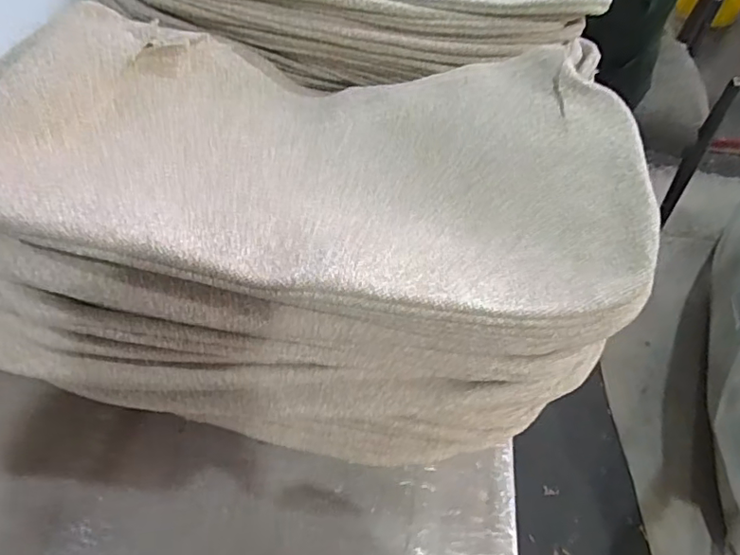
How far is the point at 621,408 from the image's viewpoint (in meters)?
1.38

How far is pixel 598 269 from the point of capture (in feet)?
1.12

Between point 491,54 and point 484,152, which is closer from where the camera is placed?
point 484,152

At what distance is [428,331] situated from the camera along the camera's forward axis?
327 millimetres

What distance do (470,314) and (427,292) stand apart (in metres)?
0.03

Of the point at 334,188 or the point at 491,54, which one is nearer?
the point at 334,188

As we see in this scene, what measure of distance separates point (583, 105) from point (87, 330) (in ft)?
1.25

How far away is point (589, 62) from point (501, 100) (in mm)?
289

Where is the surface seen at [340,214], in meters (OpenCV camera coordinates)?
(-0.020, -0.044, 0.383)

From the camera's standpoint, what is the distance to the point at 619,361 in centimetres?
147.1

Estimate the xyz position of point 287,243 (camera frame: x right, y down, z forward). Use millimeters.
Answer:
(-51, -21, 337)

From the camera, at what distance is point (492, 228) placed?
0.37 m

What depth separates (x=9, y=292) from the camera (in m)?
0.36

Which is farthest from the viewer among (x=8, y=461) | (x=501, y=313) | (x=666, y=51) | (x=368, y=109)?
(x=666, y=51)

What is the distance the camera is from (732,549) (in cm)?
115.4

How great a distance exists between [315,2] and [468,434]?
1.293ft

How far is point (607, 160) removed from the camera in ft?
1.23

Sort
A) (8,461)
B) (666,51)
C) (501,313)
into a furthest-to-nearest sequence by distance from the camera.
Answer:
1. (666,51)
2. (8,461)
3. (501,313)

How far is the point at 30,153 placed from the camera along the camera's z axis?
36.2 centimetres

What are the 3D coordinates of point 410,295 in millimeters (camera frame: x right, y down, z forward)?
(23, 10, 307)

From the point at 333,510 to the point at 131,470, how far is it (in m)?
0.20

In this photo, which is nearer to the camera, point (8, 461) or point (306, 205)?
point (306, 205)

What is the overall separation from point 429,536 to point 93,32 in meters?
0.50
